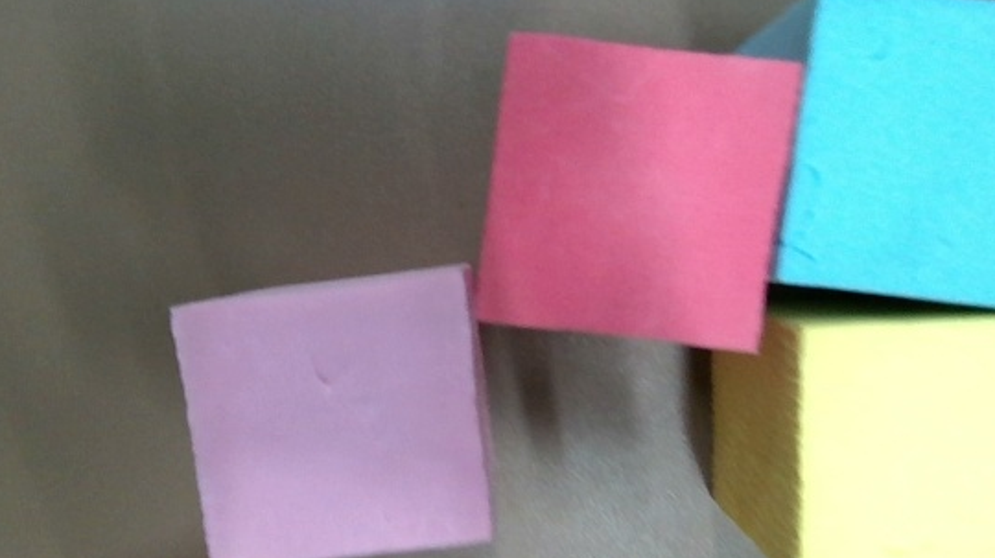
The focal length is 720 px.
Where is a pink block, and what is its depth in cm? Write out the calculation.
Pixel: (642, 157)
Opposite edges: (492, 175), (777, 208)
Apparent size = sqrt((777 - 492)^2 + (208 - 175)^2) = 287 px
Real size ≈ 5.7 cm
Depth = focal length * real size / apparent size = 720 * 5.7 / 287 = 14.3 cm
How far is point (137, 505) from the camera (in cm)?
21.3
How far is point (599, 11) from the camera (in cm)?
19.5
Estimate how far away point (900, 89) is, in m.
0.137
